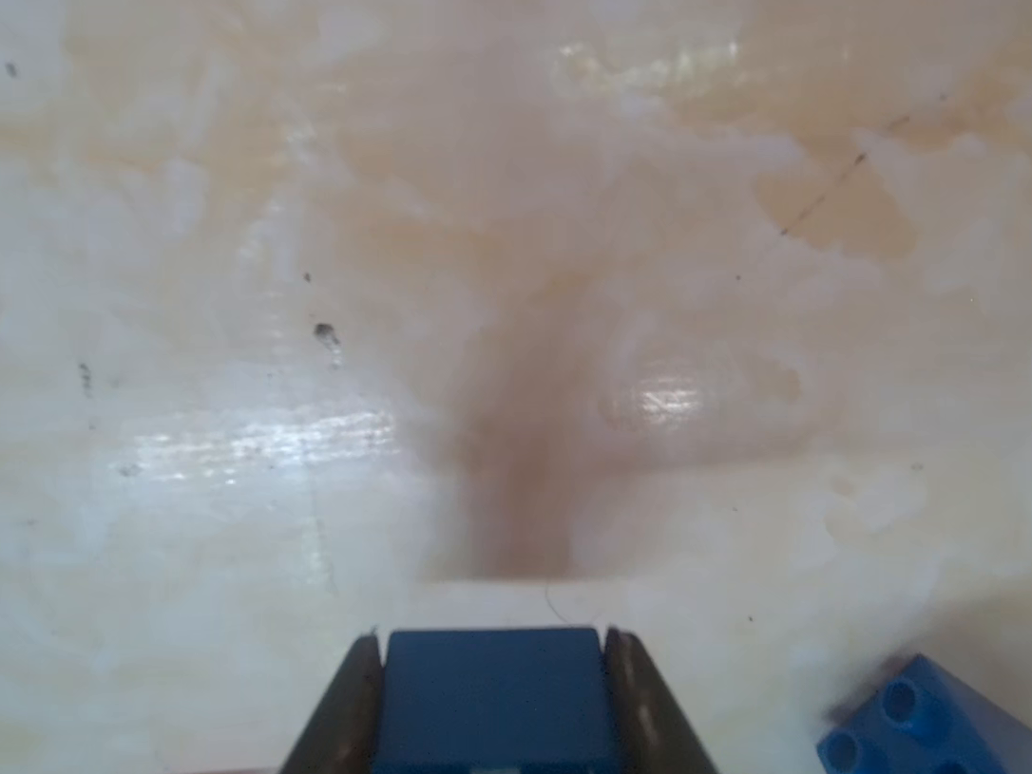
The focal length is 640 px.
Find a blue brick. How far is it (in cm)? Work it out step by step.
Position in the image: (493, 769)
Edge pixels: (372, 764), (619, 764)
Size in pixels = 619 − 372 = 247 px
Actual size ≈ 2.8 cm
Distance from the camera = focal length × actual size / size in pixels = 640 × 2.8 / 247 = 7.3 cm
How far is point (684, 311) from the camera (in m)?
0.112
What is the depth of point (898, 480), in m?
0.121
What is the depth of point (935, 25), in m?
0.097
